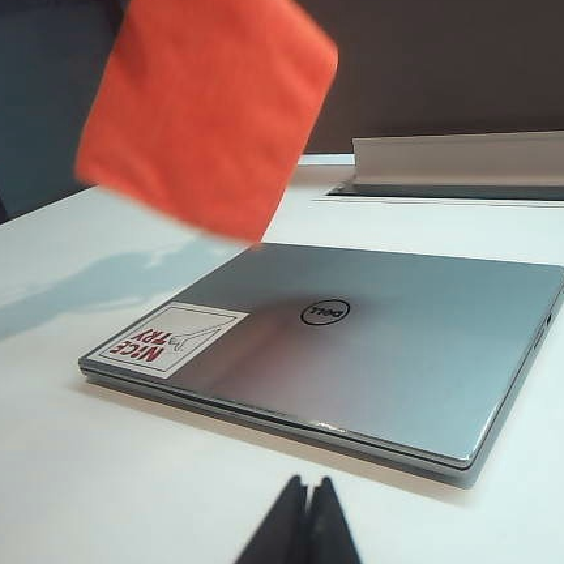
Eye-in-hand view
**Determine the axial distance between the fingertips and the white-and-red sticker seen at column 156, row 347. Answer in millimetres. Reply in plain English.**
To be level with the white-and-red sticker seen at column 156, row 347, the gripper must still advance 293 millimetres.

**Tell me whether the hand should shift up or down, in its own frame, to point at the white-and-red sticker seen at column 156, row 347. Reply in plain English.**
To aim directly at the white-and-red sticker seen at column 156, row 347, the end effector must shift, in its own frame, down.

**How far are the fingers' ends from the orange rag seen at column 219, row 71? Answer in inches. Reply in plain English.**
The orange rag seen at column 219, row 71 is located 15.5 inches from the end effector's fingertips.

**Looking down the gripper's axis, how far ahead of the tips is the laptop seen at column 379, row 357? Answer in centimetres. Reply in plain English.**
Along the tool axis, the laptop seen at column 379, row 357 sits beyond the tool tip by 24.6 centimetres.

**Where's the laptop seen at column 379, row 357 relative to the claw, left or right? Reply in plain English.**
Relative to the gripper, the laptop seen at column 379, row 357 is on the right.

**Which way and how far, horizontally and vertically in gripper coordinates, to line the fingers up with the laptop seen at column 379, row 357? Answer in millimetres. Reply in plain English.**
The sideways and vertical offset from the gripper's axis to the laptop seen at column 379, row 357 is 11 millimetres right and 175 millimetres down.

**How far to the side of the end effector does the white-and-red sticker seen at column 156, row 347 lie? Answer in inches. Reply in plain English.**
Relative to the jaws, the side-to-side position of the white-and-red sticker seen at column 156, row 347 is 6.3 inches left.

